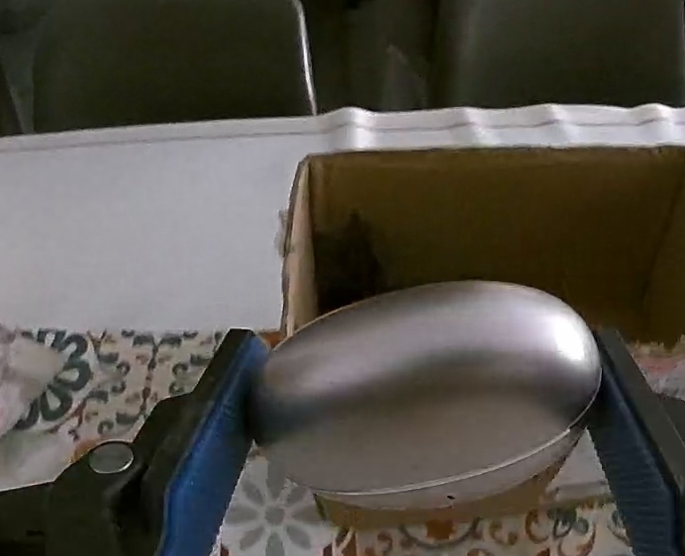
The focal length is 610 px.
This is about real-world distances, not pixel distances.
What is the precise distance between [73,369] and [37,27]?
58.81 inches

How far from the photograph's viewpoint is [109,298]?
1.540 feet

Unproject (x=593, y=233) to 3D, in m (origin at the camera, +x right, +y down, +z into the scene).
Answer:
(0.154, -0.025, 0.352)

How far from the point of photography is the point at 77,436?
0.379 meters

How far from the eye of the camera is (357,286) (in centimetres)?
36.2

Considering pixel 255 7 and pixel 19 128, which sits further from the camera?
pixel 19 128

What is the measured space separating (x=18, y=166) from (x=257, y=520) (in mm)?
492

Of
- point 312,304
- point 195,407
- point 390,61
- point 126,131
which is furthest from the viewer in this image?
point 390,61

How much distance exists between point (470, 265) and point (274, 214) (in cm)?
22.2

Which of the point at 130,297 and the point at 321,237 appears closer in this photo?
the point at 321,237

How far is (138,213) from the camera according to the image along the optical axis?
54.5 centimetres

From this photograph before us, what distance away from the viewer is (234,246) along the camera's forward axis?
0.506 m

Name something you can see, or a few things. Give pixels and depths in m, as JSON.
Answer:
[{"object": "silver case", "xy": [429, 385], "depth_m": 0.093}]

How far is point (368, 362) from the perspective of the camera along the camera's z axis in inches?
3.81

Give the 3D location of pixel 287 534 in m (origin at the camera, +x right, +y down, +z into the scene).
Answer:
(-0.035, 0.149, 0.330)

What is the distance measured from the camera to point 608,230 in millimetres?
349

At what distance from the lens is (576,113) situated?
630 millimetres

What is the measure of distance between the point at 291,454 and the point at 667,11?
88.2cm
